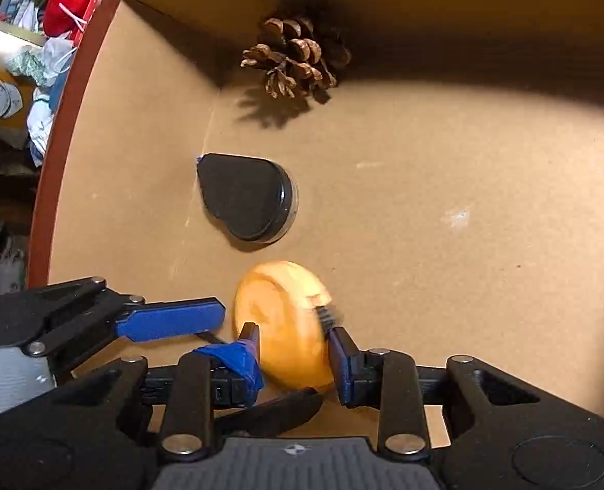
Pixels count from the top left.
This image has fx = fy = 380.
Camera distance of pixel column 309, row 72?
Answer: approximately 0.172 metres
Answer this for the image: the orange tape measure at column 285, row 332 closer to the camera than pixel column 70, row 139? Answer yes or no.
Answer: yes
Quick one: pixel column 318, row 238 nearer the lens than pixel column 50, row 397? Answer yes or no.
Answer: no
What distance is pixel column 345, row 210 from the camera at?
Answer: approximately 0.189 metres
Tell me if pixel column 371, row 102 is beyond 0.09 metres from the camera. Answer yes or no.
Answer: yes
